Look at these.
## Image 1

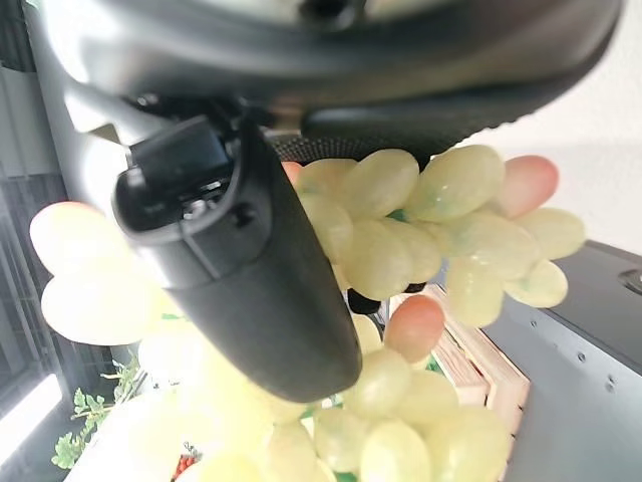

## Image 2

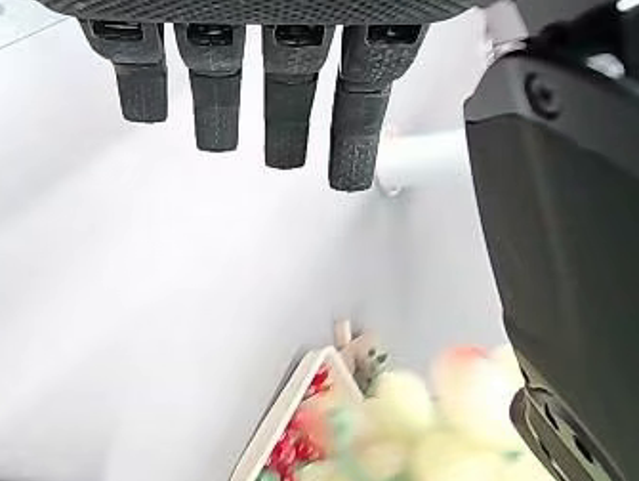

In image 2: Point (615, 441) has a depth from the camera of eight centimetres.
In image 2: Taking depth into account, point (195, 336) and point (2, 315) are forty-five centimetres apart.
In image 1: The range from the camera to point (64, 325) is eight centimetres.
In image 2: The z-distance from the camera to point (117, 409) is one hundred five centimetres.
